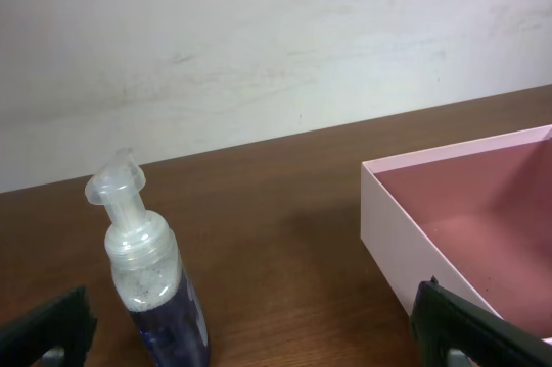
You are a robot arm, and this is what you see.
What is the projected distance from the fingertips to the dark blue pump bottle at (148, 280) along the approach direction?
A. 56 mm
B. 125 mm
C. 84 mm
C.
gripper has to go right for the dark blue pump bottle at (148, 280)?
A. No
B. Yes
A.
